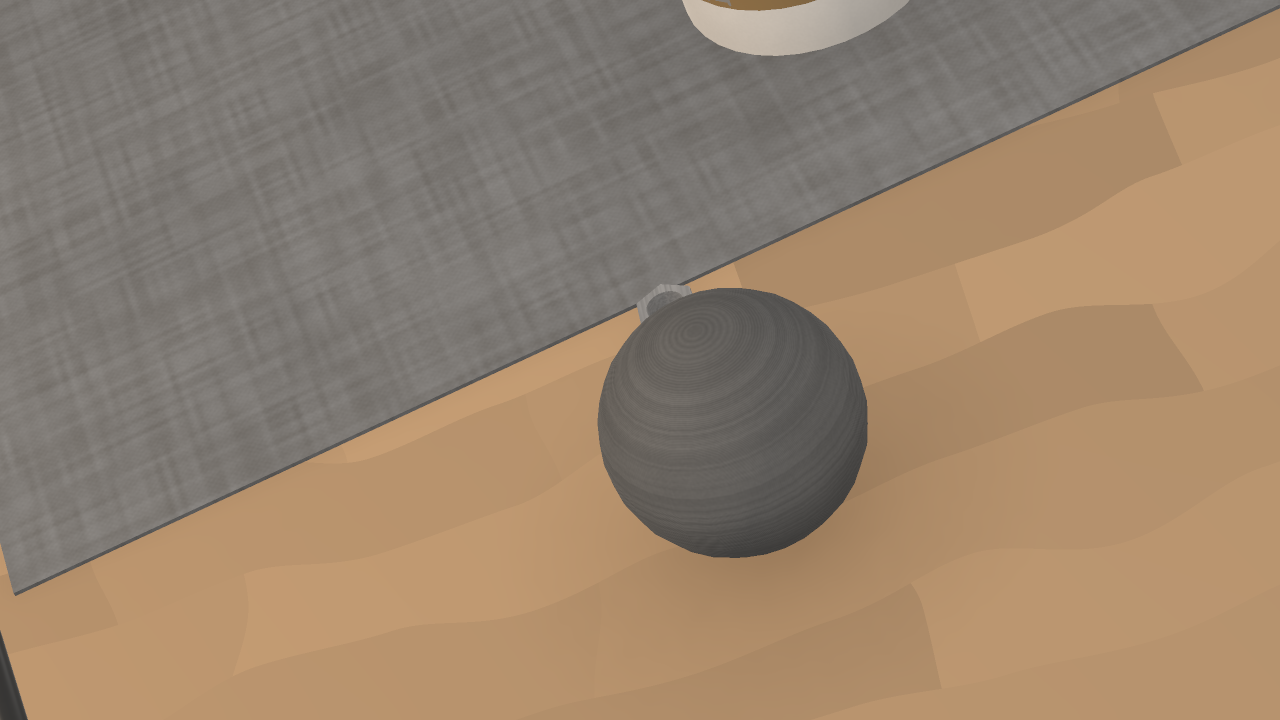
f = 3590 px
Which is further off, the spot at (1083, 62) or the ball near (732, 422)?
The spot at (1083, 62).
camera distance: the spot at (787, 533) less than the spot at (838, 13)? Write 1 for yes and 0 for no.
1
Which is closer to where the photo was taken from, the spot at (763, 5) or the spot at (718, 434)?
The spot at (718, 434).
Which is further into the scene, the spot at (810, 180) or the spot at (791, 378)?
The spot at (810, 180).
